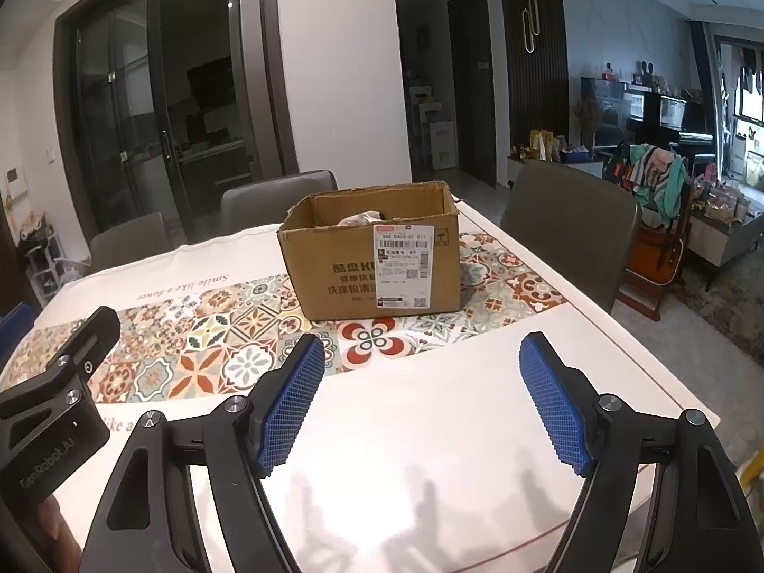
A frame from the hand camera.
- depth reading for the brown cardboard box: 0.41 m
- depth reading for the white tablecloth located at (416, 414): 0.32 m
